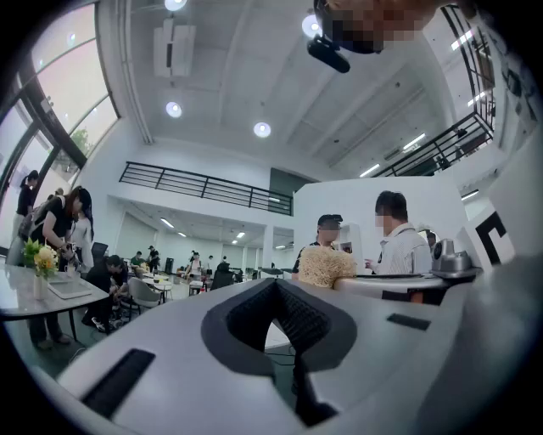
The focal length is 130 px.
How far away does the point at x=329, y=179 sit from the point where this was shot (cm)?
That's 579.0 centimetres.
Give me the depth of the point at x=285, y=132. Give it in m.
The camera is 4.354 metres from the point at x=285, y=132.
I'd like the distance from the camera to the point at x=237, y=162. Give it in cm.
Roughly 433.5 centimetres from the viewpoint.
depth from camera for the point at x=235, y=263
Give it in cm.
Estimated at 661.2 centimetres.
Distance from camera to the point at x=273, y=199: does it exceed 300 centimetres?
yes
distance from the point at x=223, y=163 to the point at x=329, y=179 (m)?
roughly 4.771 metres
